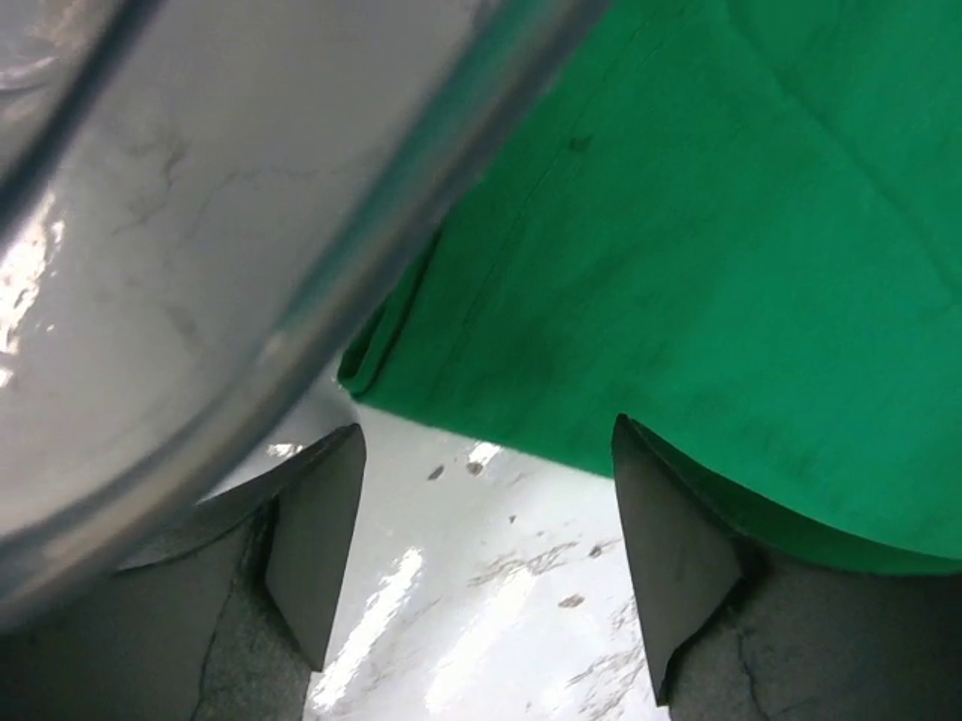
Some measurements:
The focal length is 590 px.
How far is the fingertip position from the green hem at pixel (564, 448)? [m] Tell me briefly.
Around 0.041 m to the green hem at pixel (564, 448).

